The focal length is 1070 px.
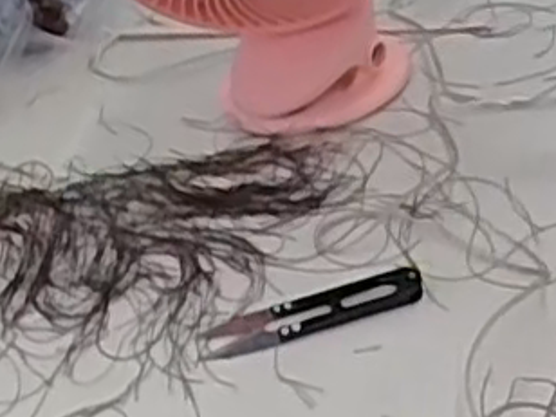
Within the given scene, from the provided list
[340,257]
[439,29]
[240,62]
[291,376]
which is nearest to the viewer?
[291,376]

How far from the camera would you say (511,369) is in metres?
0.44

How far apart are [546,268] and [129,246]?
20.0 cm

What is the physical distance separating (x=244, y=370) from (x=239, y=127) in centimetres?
17.1

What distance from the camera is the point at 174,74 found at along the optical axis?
649mm

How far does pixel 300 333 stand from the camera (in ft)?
1.55

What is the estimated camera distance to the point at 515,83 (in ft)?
1.95

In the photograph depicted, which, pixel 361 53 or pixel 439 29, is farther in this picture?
pixel 439 29

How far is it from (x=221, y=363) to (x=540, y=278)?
0.478ft

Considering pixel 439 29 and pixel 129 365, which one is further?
pixel 439 29

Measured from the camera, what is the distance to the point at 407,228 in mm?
521

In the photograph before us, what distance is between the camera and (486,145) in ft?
1.80

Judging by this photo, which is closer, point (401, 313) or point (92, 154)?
point (401, 313)

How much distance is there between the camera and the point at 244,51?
58.2 centimetres

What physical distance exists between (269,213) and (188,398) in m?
0.12

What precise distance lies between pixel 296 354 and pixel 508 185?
5.76 inches

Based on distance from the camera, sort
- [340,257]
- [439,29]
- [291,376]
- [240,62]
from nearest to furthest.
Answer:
[291,376] → [340,257] → [240,62] → [439,29]

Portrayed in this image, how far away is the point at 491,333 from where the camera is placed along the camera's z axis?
1.477 ft

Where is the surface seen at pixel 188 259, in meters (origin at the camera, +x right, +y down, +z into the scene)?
(-0.044, 0.025, 0.524)

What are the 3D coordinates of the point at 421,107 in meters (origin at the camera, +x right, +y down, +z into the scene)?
(0.079, -0.056, 0.585)

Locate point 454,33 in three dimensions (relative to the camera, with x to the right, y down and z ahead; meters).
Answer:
(0.107, -0.106, 0.641)

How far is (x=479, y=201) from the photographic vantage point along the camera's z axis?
524 millimetres

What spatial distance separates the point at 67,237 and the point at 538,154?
0.793 feet
